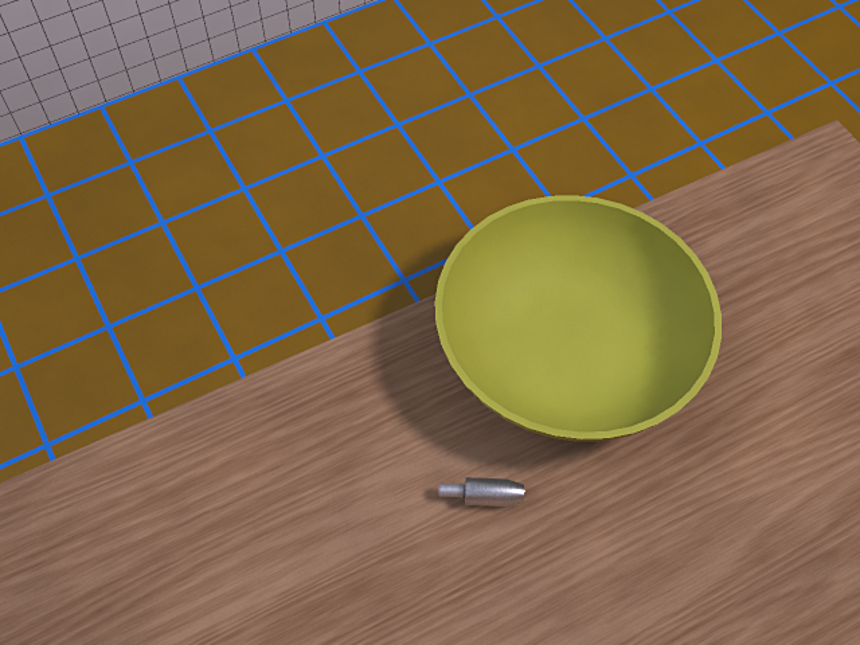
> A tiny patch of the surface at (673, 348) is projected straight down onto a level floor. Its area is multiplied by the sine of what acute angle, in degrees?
47
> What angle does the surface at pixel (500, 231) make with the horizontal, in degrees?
67
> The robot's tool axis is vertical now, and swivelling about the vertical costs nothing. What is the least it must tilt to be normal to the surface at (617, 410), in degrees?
35
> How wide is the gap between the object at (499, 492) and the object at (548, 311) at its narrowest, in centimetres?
2.2
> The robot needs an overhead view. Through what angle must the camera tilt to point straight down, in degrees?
31
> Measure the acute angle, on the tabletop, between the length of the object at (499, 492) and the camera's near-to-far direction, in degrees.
88
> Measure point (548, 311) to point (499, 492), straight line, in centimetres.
9.5
